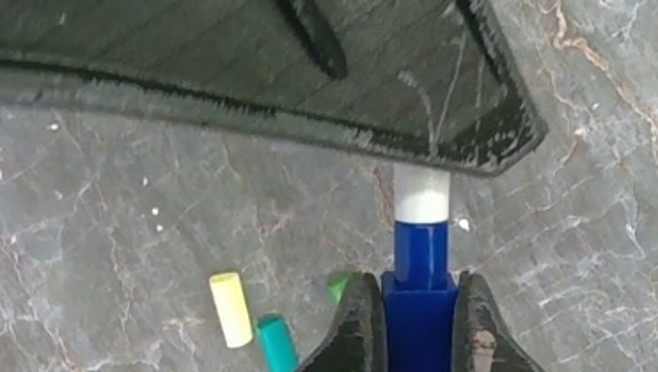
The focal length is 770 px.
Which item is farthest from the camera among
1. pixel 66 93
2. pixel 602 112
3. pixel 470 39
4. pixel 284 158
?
pixel 284 158

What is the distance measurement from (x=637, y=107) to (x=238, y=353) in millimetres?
199

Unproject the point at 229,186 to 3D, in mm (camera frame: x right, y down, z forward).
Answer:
(-40, 0, 327)

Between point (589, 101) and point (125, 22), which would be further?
point (589, 101)

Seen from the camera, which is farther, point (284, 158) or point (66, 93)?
point (284, 158)

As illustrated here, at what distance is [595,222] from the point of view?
0.938 ft

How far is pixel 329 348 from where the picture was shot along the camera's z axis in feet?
0.34

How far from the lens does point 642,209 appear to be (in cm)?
27.9

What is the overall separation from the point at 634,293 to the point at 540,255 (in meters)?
0.04

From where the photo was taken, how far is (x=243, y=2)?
0.312 feet

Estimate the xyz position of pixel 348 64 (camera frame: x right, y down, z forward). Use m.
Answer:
(0.003, -0.016, 0.101)

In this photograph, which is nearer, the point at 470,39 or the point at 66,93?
the point at 66,93

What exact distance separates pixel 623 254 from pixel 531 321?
0.153 feet

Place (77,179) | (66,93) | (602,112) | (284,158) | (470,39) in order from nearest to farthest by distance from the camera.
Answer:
(66,93), (470,39), (602,112), (284,158), (77,179)

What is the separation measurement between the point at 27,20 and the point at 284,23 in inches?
1.12

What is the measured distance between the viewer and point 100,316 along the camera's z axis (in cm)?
36.2

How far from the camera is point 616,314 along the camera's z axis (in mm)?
292

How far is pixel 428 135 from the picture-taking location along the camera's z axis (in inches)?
4.26

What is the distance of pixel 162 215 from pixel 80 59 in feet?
0.83

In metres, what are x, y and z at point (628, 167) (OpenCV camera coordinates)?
(0.113, -0.007, 0.277)

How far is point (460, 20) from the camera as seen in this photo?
4.12 inches

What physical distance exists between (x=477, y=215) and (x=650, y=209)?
0.07 metres

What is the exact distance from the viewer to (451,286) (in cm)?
12.8
